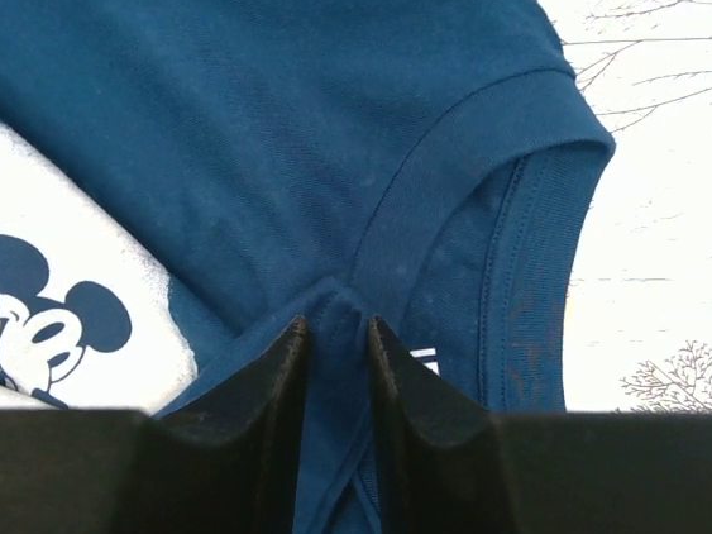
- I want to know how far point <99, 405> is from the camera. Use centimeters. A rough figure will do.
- 18 centimeters.
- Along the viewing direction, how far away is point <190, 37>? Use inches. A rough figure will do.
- 6 inches.
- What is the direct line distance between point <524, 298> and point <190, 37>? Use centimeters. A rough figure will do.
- 13 centimeters.
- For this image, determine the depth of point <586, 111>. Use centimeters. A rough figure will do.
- 14 centimeters.
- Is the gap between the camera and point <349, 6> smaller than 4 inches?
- No.
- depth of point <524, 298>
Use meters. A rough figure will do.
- 0.16 meters.
